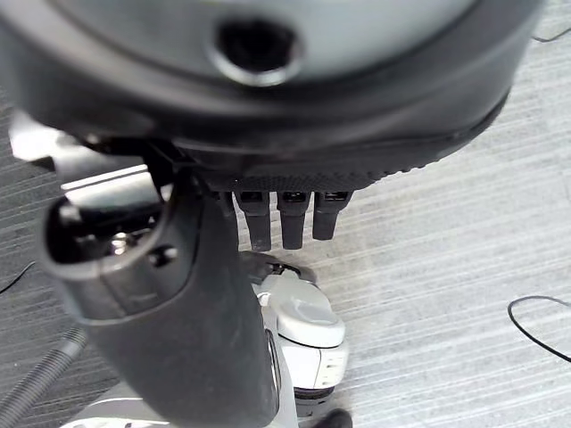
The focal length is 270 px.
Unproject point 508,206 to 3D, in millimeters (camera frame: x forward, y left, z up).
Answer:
(583, -483, 37)

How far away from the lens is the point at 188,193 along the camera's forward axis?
6.1 cm

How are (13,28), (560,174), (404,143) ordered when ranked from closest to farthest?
(13,28), (404,143), (560,174)

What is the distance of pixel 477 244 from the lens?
1.945ft

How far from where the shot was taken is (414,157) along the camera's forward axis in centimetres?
7.0

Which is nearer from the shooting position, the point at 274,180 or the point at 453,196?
the point at 274,180

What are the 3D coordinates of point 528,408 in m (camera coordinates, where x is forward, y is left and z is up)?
(0.599, -0.553, -0.421)

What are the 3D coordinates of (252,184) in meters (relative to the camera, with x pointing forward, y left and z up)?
(0.088, 0.011, 0.013)

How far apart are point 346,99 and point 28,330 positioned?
3.389 feet

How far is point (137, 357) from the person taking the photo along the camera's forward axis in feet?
0.201

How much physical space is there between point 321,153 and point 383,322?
649 mm

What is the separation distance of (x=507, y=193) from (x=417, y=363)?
16.84 inches

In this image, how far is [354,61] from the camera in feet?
0.149

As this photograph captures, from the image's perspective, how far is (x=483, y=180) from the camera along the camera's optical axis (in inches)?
23.11

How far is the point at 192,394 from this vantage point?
0.082 meters

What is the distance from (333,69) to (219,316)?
0.061m

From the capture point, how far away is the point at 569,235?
22.40 inches

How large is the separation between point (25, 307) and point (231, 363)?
3.143ft

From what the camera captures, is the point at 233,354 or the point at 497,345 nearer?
the point at 233,354

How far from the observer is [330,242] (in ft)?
2.077

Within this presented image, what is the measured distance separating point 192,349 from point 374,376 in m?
0.693

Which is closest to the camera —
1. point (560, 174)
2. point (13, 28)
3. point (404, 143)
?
point (13, 28)

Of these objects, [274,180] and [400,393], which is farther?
[400,393]
